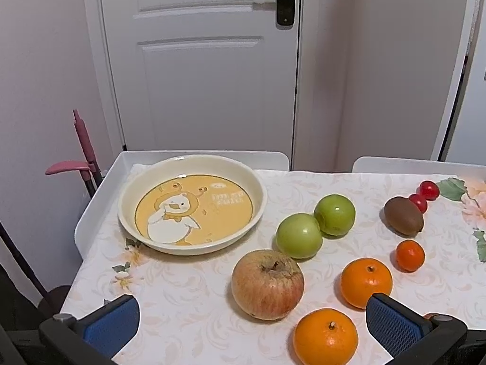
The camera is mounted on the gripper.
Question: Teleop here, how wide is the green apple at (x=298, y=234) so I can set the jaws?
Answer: ~2.1 in.

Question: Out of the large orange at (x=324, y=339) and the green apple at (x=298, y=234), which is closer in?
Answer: The large orange.

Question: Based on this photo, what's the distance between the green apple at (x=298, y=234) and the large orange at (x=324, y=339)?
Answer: ~5.5 in.

